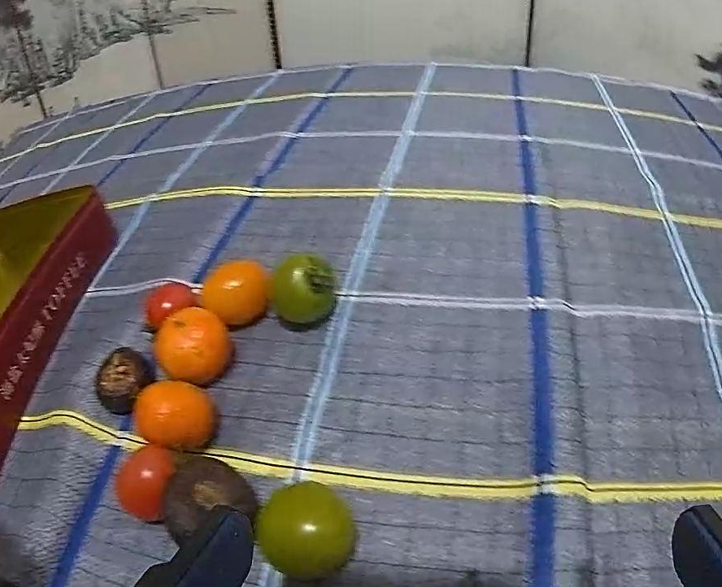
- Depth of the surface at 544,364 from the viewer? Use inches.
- 8.9 inches
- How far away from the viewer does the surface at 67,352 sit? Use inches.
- 11.2 inches
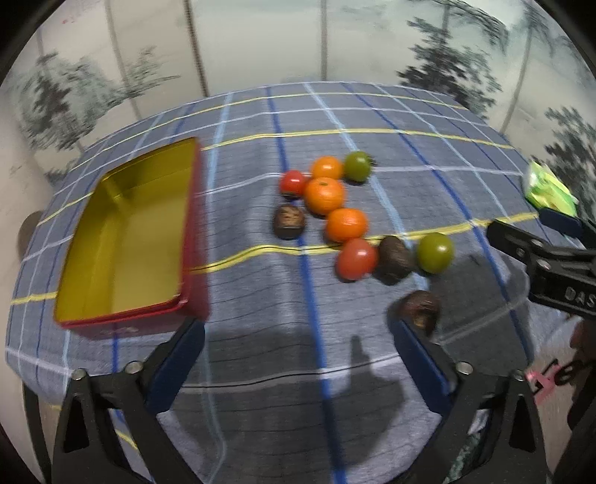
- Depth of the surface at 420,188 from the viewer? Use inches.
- 9.9 inches
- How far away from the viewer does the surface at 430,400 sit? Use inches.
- 2.5 inches
